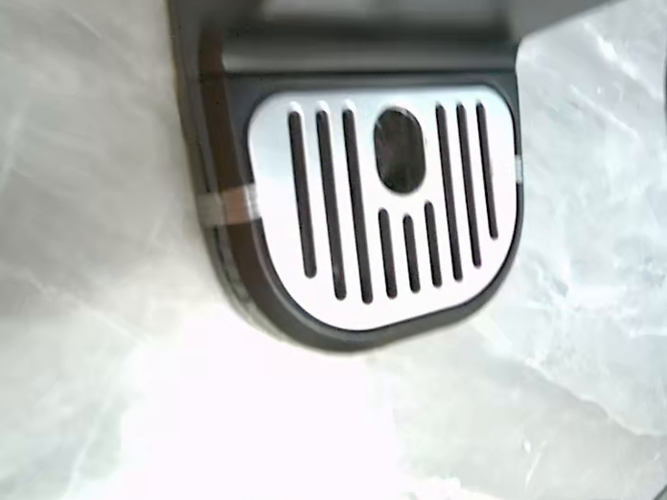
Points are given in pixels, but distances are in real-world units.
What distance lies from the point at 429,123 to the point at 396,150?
0.59 inches

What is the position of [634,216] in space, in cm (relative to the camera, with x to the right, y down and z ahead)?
(15.0, -1.5, 29.8)

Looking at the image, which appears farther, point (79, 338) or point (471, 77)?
point (471, 77)

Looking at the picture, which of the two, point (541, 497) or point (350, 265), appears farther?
point (541, 497)

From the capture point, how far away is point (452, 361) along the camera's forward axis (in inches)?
9.87

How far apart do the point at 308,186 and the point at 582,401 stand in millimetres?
167

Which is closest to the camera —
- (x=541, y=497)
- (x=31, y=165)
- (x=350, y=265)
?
(x=31, y=165)

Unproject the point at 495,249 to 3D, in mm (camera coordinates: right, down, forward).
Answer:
(61, -1, 233)

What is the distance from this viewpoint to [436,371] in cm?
24.7

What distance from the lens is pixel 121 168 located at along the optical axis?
19.5 cm

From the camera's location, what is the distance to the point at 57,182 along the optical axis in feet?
0.62

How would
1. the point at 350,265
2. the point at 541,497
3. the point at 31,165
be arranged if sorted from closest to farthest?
the point at 31,165 → the point at 350,265 → the point at 541,497

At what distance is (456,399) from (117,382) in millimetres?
122

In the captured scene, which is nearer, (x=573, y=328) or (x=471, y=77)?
(x=471, y=77)

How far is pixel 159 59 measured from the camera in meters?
0.20

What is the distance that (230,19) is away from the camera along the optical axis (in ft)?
0.58

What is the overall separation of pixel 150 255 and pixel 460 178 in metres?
0.10

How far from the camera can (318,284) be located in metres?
0.20

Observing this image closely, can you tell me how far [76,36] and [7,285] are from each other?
0.212 feet

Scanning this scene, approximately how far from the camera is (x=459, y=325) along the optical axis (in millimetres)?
252

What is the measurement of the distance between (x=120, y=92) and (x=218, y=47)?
0.104 feet

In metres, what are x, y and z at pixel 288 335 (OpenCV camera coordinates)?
(-0.012, 0.023, 0.206)

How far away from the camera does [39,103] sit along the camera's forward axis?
0.607 feet
